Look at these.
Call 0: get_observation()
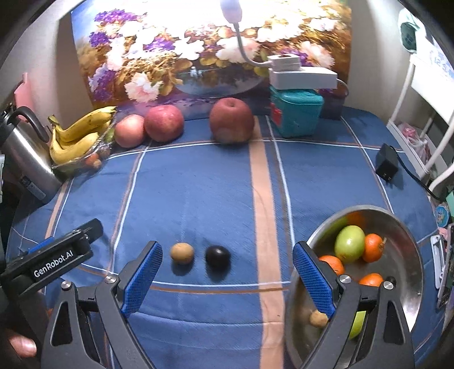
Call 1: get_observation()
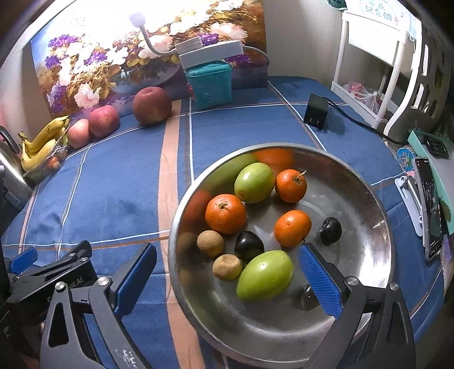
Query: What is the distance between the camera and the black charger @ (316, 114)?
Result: 0.244 m
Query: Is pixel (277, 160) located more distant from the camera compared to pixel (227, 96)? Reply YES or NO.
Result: NO
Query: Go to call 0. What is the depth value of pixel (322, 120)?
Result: 0.318 m
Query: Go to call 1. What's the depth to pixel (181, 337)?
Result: 0.121 m
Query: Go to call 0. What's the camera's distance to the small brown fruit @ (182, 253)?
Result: 0.178 m
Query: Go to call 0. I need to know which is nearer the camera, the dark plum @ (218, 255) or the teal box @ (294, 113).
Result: the dark plum
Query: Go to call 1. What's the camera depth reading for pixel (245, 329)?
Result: 0.120 m
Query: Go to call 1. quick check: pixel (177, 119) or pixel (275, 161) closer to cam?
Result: pixel (275, 161)
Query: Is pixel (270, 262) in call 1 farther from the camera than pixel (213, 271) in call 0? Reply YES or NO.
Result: NO
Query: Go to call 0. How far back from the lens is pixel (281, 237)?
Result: 0.195 m
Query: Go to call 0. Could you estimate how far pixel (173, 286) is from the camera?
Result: 0.175 m
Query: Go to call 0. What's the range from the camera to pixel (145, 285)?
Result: 0.083 m
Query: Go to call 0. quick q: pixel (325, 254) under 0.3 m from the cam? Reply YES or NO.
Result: YES
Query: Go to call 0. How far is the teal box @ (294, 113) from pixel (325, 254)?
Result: 0.215 m
